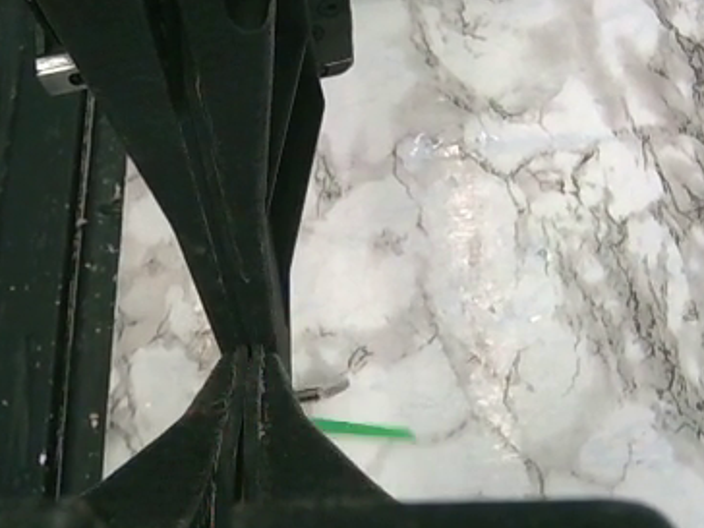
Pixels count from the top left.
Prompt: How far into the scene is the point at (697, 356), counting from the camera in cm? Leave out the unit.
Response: 34.9

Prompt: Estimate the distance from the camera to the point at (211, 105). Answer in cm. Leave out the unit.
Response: 13.4

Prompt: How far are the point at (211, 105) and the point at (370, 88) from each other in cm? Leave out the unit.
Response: 29.5

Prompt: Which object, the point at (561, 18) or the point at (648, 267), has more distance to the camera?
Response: point at (561, 18)

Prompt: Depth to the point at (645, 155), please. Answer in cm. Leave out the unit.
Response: 39.0

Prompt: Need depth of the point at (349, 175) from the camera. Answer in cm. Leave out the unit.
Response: 39.9

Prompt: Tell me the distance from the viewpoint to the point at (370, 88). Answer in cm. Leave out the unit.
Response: 41.9

